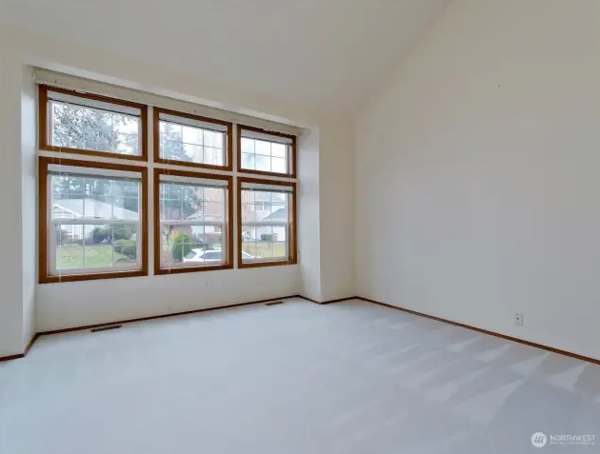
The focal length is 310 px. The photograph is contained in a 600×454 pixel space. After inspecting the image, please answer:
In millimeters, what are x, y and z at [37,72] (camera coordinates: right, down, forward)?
(-2545, -1497, 3067)

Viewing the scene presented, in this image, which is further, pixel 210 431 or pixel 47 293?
pixel 47 293

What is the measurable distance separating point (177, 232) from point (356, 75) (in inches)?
124

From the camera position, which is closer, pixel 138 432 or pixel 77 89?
pixel 138 432

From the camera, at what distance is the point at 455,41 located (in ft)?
11.7

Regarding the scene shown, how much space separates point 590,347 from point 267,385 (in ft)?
8.86

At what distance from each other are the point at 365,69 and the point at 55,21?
10.7ft

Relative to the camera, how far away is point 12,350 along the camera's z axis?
2.70 meters

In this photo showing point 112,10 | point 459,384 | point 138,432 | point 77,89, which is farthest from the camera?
point 77,89

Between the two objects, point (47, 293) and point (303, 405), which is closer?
point (303, 405)

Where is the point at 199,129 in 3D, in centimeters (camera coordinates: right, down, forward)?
(-136, -131, 426)

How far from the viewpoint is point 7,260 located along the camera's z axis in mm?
2677

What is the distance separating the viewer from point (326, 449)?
1589 millimetres

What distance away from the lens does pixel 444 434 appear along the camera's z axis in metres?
1.70

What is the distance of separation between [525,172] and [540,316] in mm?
1361

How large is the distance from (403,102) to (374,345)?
10.2 ft

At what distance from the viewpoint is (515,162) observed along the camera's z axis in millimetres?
3074

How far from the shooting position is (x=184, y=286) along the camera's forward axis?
4067 mm

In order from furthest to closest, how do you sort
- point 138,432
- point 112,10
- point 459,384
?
point 112,10 → point 459,384 → point 138,432

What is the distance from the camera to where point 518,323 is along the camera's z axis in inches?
121

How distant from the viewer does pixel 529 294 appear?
3.00 m

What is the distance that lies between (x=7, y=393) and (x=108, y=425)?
938 mm

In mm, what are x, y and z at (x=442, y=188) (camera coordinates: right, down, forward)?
(1693, -454, 3734)
